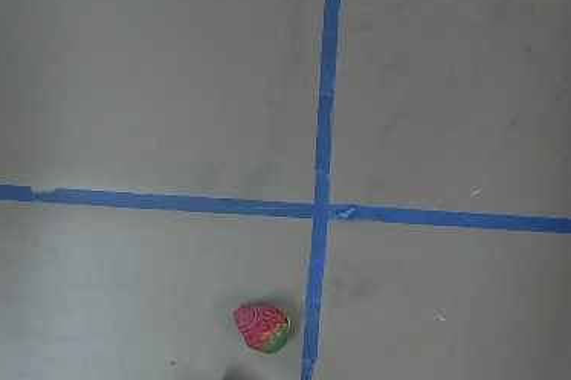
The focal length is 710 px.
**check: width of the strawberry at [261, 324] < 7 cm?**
Yep.

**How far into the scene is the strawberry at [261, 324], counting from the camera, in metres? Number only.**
0.45

